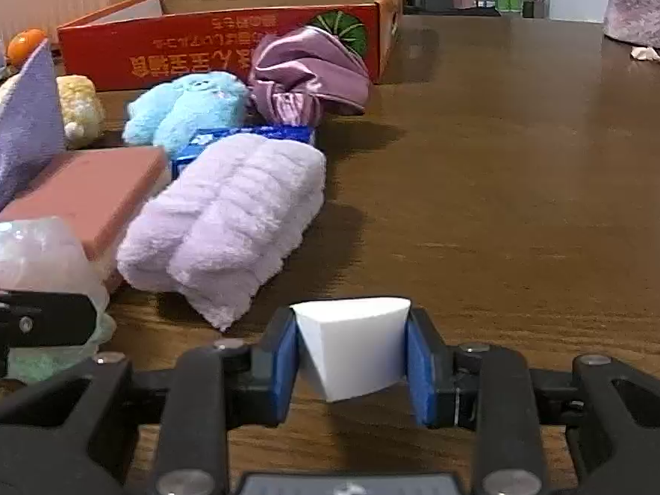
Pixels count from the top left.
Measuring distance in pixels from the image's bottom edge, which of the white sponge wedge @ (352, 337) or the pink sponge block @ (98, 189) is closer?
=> The white sponge wedge.
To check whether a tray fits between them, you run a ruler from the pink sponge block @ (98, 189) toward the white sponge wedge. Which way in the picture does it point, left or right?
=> Right.
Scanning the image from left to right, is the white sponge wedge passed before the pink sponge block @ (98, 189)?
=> No.
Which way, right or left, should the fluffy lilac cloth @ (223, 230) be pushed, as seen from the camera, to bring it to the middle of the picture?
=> Right.
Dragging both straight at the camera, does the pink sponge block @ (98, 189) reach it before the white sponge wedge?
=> No.
